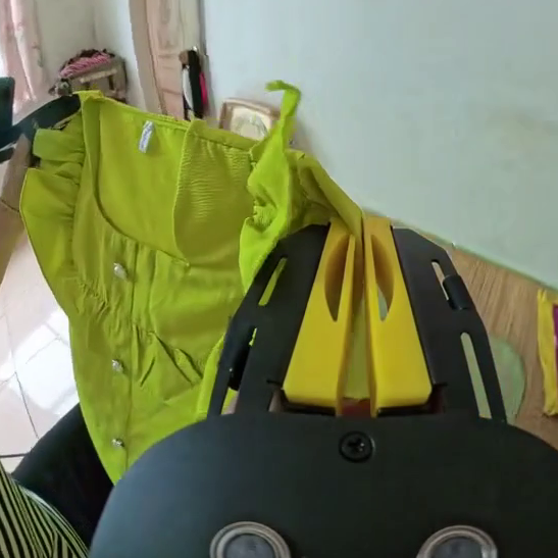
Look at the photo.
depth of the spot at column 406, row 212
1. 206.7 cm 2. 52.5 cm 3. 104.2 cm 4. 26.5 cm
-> 3.
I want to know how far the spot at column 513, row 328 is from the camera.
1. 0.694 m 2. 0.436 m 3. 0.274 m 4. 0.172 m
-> 1.
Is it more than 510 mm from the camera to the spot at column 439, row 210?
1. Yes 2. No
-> 1.
